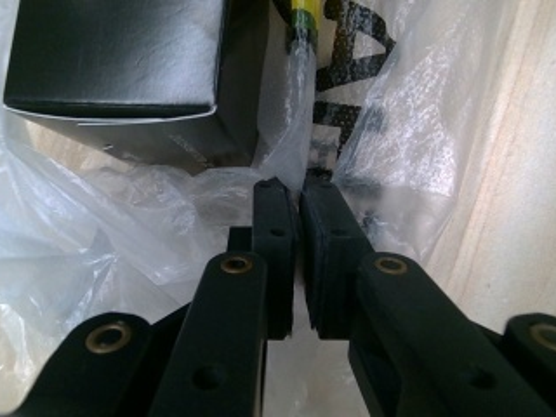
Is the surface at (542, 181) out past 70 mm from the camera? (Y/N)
Y
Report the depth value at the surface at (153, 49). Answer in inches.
approx. 3.0 in
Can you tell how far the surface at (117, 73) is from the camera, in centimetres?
approx. 7.7 cm
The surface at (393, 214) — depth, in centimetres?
approx. 10.2 cm
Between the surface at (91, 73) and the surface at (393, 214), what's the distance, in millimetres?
approx. 80 mm
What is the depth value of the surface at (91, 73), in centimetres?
approx. 7.7 cm
